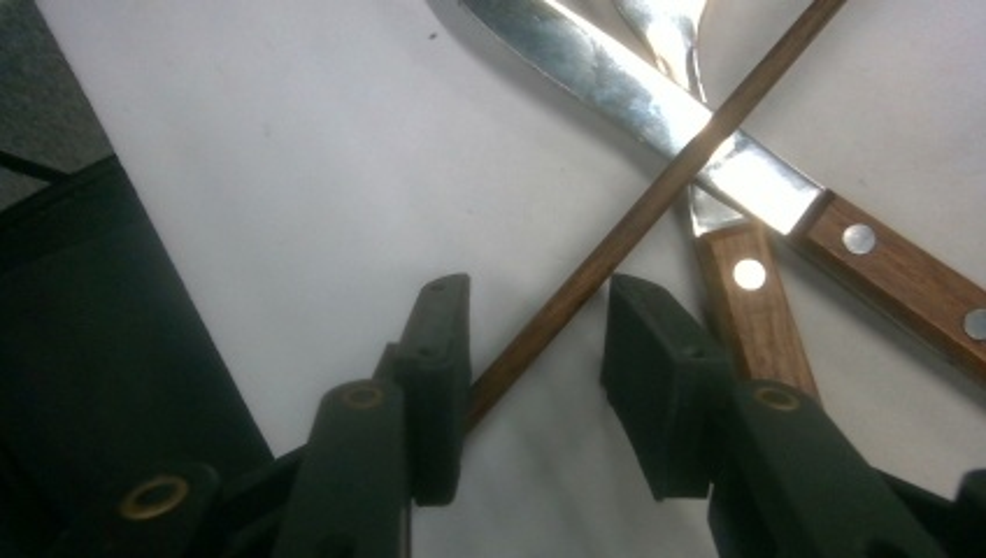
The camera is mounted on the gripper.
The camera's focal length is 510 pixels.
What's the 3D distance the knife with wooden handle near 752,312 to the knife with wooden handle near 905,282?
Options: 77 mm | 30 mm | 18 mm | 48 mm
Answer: 30 mm
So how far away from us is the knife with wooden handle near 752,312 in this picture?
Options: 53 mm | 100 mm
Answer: 100 mm
